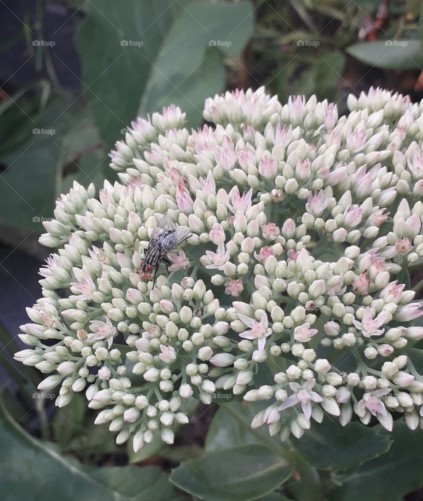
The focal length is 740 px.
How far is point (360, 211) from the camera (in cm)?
15.6
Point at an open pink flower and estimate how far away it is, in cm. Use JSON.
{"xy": [302, 397], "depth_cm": 14.3}
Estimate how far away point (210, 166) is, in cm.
16.9
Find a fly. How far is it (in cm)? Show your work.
Pixel: (161, 246)
Edges: (142, 277), (174, 223)
Apparent span = √((174 - 142)² + (277 - 223)²) = 63 px
Real span ≈ 1.3 cm
Depth = focal length × real span / apparent span = 740 × 1.3 / 63 = 15.3 cm
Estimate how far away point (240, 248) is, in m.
0.158
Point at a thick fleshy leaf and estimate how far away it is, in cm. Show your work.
Pixel: (341, 445)
Edges: (294, 446), (390, 443)
Apparent span = √((390 - 294)² + (446 - 443)²) = 96 px
Real span ≈ 2.2 cm
Depth = focal length × real span / apparent span = 740 × 2.2 / 96 = 17.0 cm
